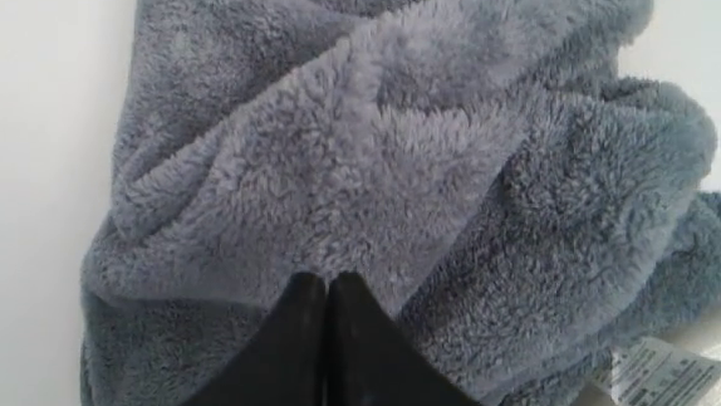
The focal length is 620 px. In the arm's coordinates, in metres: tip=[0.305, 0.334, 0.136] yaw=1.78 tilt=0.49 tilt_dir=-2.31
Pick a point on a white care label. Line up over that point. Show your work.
White care label: pixel (663, 378)
Where the gripper would land: (384, 300)
Offset right in the image ≈ 0.083 m
Offset up in the image ≈ -0.025 m
Image right, in the arm's axes = (cos(yaw), sin(yaw)) = (cos(1.78), sin(1.78)) = (-0.208, 0.978)
Image up, in the arm's axes = (-sin(yaw), cos(yaw)) = (-0.978, -0.208)
Move = offset right × image right + offset up × image up = 0.083 × (-0.208, 0.978) + (-0.025) × (-0.978, -0.208) = (0.007, 0.086) m
Goal = tip + move = (0.305, 0.334) + (0.007, 0.086) = (0.312, 0.420) m
Distance to move = √(0.007² + 0.086²) = 0.086 m
Lined up before the move (within 0.02 m)? 0.086 ≥ 0.02, so no
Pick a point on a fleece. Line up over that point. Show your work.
Fleece: pixel (420, 115)
Where the gripper would land: (384, 300)
Offset right in the image ≈ 0.013 m
Offset up in the image ≈ 0.051 m
Image right, in the arm's axes = (cos(yaw), sin(yaw)) = (cos(1.78), sin(1.78)) = (-0.208, 0.978)
Image up, in the arm's axes = (-sin(yaw), cos(yaw)) = (-0.978, -0.208)
Move = offset right × image right + offset up × image up = 0.013 × (-0.208, 0.978) + 0.051 × (-0.978, -0.208) = (-0.053, 0.002) m
Goal = tip + move = (0.305, 0.334) + (-0.053, 0.002) = (0.252, 0.336) m
Distance to move = √((-0.053)² + 0.002²) = 0.053 m
Lined up before the move (within 0.02 m)? 0.053 ≥ 0.02, so no
